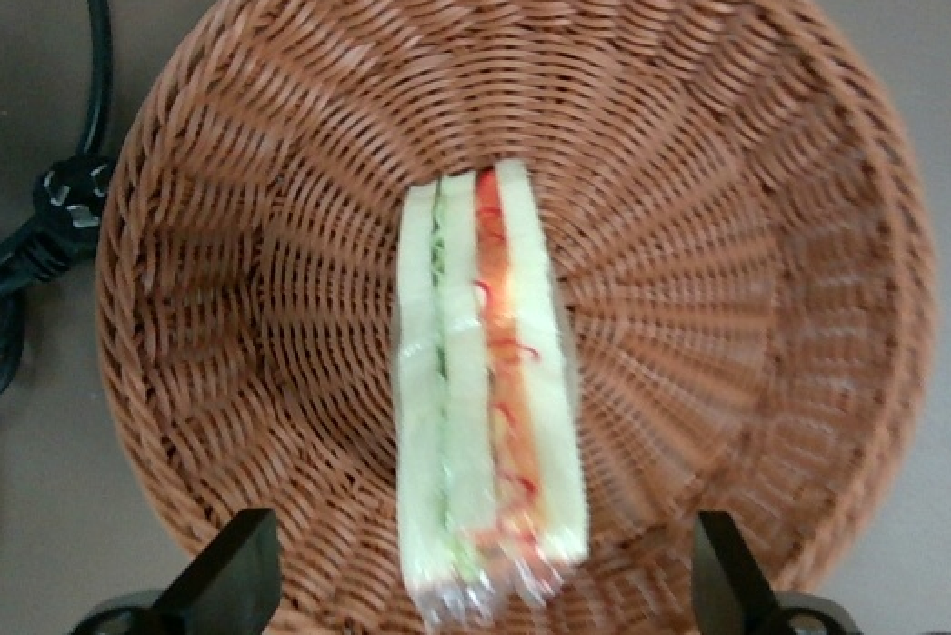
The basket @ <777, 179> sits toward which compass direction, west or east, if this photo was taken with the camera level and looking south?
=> west
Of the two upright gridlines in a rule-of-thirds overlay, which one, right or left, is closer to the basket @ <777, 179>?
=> right
